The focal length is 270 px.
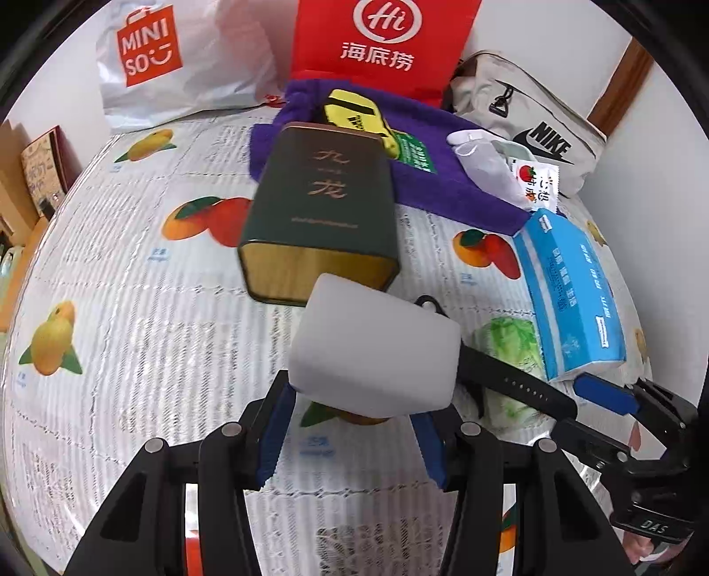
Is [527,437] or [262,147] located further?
[262,147]

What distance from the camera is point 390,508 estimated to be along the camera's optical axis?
0.408 ft

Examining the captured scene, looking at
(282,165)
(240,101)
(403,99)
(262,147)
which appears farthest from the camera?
(403,99)

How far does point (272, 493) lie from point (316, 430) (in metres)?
0.04

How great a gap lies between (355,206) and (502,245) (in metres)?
0.19

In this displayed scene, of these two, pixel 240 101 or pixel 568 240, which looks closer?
pixel 568 240

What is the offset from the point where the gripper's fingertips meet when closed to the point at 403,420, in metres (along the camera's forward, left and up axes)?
(0.019, -0.032, -0.032)

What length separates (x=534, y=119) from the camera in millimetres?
283

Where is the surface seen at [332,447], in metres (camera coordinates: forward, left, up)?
(0.135, 0.009, -0.076)

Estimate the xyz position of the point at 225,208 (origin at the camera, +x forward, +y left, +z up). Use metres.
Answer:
(0.192, 0.100, 0.080)

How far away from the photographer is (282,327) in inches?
6.38

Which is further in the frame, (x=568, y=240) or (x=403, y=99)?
(x=403, y=99)

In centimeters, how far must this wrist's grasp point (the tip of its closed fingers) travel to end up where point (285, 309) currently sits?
6.5

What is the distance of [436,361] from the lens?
3.03 inches

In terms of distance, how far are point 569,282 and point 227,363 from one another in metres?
0.26

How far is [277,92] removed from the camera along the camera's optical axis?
29.0 centimetres

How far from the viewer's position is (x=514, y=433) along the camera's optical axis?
0.516ft

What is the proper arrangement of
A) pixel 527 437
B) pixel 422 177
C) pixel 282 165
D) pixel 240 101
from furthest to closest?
pixel 240 101 > pixel 422 177 > pixel 527 437 > pixel 282 165

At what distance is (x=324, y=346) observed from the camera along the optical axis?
0.231 feet

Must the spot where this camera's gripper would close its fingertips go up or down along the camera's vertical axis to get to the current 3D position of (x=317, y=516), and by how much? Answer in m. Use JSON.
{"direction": "down", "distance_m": 0.079}

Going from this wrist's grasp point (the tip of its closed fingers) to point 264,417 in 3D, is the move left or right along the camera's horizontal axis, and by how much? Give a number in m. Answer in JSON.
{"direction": "left", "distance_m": 0.028}

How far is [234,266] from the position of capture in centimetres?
17.3

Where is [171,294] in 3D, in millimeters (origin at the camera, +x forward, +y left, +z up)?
(154, 119, 9)

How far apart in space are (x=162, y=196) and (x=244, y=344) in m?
0.16

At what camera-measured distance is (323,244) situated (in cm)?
11.8

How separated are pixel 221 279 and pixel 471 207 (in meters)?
0.22

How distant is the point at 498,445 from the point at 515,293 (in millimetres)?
197
